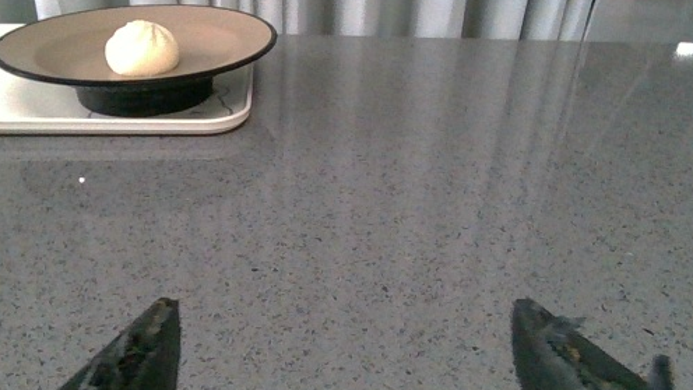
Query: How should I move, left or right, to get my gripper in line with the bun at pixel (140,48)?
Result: For the bun at pixel (140,48), it's left.
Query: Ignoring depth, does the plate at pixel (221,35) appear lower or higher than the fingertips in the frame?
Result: In the frame, the plate at pixel (221,35) appears higher than the fingertips.
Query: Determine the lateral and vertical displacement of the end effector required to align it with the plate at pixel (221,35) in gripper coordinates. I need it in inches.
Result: You'd move 2.8 inches left and 2.5 inches down.
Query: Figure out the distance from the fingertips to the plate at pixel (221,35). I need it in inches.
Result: Around 17.6 inches, I'd say.
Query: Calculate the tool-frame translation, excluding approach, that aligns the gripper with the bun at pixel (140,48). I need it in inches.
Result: Move the gripper 4.9 inches left and 2.0 inches down.
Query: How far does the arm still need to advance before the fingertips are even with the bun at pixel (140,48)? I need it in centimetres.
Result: The bun at pixel (140,48): 35.4 centimetres.
